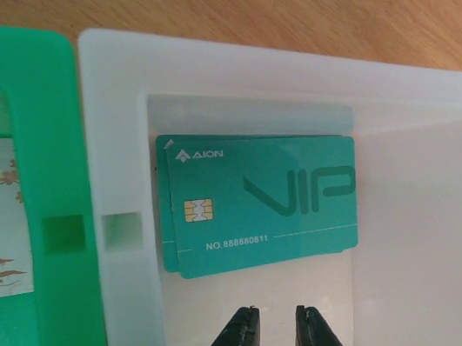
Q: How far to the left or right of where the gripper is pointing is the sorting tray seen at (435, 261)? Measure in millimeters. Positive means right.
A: 60
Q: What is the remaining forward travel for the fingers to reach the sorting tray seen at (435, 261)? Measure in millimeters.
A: 38
